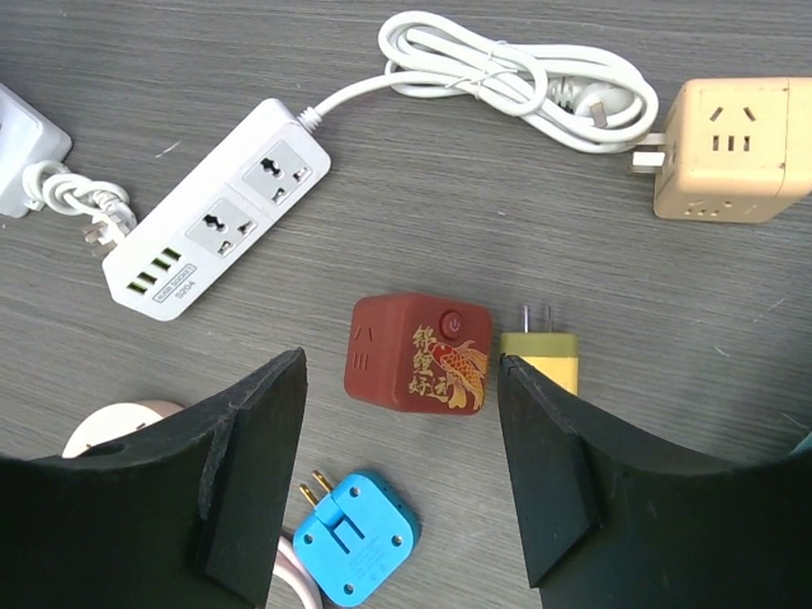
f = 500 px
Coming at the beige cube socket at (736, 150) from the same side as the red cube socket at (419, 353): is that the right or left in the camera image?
Left
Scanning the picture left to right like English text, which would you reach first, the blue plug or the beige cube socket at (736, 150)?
The blue plug
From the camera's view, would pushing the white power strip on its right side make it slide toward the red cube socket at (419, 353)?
No
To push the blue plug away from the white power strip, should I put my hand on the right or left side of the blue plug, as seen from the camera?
Left
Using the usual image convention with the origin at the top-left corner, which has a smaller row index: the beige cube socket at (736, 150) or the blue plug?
The beige cube socket
